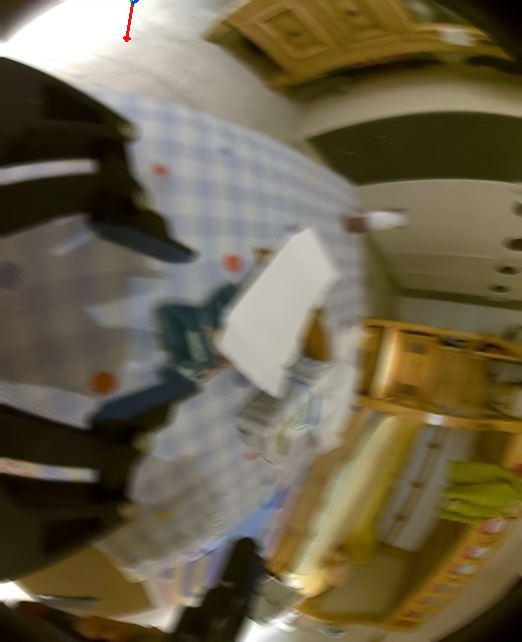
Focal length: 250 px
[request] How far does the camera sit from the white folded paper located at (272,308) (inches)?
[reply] 8.5
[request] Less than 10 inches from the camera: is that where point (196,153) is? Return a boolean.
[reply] true
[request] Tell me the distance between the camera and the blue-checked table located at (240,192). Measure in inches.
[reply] 7.5
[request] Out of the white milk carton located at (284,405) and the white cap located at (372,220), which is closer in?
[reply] white milk carton
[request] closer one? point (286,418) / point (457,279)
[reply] point (286,418)
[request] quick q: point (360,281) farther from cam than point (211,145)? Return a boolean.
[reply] true
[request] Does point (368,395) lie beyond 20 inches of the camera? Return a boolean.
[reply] true
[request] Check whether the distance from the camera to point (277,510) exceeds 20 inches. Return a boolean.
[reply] true
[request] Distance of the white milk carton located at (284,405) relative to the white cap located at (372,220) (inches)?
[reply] 10.8
